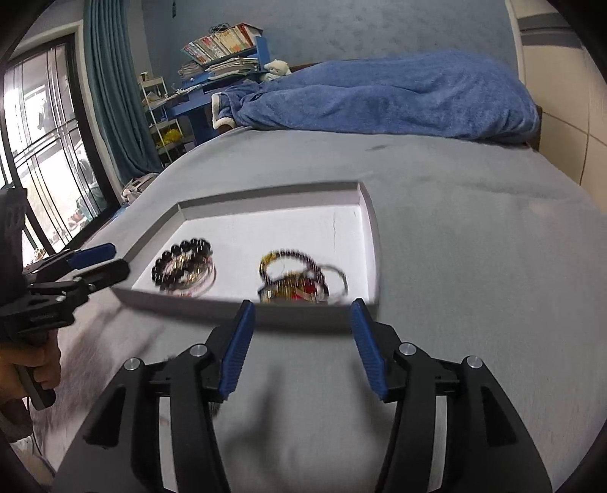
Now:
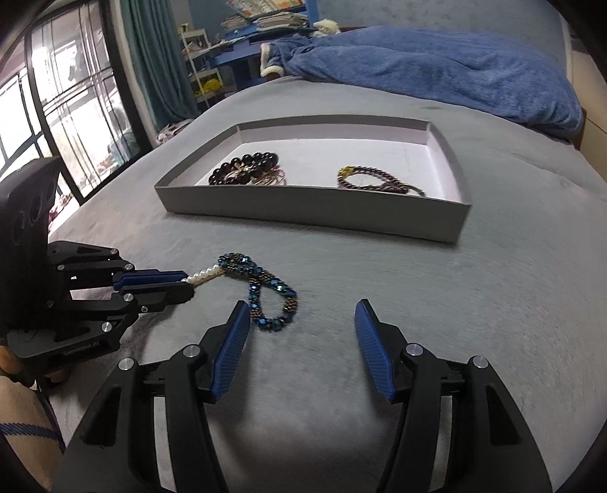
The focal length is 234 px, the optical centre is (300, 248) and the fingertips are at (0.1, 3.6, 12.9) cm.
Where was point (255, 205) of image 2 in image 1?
[186, 308]
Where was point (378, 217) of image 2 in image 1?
[285, 320]
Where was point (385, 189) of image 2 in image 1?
[300, 283]
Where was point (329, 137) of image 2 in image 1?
[263, 210]
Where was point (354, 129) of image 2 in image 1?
[286, 199]
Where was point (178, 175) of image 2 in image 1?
[131, 261]
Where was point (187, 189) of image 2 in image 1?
[131, 292]
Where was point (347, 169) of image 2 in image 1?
[270, 256]
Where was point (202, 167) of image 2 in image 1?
[150, 250]
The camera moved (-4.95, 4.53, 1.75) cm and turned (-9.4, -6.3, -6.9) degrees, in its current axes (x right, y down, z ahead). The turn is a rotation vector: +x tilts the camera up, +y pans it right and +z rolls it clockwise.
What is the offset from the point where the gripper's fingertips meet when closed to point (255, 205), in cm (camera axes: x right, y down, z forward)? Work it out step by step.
Match in image 1: (186, 308)
Lens distortion: too large to triangulate
Depth by eye ≈ 18.2 cm
Right of the camera = (x - centre x) · depth / focal length = (255 - 300) · 18.2 / 234 = -3.5 cm
Down from the camera = (y - centre y) · depth / focal length = (205 - 248) · 18.2 / 234 = -3.3 cm
Offset = (right, down, depth) - fingertips = (-3.5, -3.3, 18.2) - (0.1, 3.6, 12.9) = (-3.6, -6.9, 5.3) cm
If I closed now, would that point be between the fingertips? no
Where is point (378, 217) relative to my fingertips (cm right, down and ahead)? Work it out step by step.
Match in image 1: (285, 320)
Lens distortion: small
Without the rotation = (285, 320) rotated by (9.4, 6.3, 6.9) degrees = (305, 279)
Disparity in x = 305 - 378 = -73 px
Pixels from centre = 305 - 300 = 5 px
Depth = (focal length · move right - pixels from centre · move ahead) / disparity = (234 · (-4.95) - 5 · 1.75) / (-73) = (-1158.3 - 8.75) / (-73) = -1167.05 / (-73) = 16.0 cm
Right of the camera ≈ 5.6 cm
Down from the camera ≈ -2.3 cm
Offset = (right, down, depth) - fingertips = (5.6, -2.3, 16.0) - (0.1, 3.6, 12.9) = (5.5, -5.9, 3.1) cm
If I closed now, would that point be between the fingertips? no
